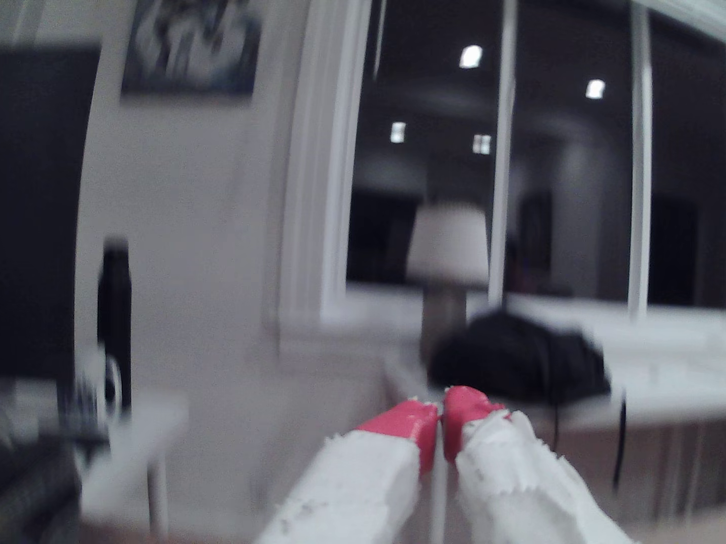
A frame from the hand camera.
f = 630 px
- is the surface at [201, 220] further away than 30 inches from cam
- yes
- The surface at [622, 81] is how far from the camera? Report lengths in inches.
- The depth is 51.0 inches.
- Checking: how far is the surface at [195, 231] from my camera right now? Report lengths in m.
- It's roughly 1.152 meters from the lens.
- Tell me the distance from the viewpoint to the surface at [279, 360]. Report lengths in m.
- 1.177 meters.
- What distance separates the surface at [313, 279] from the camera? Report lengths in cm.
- The depth is 118.5 centimeters.
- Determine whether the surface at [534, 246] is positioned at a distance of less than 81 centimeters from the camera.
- no
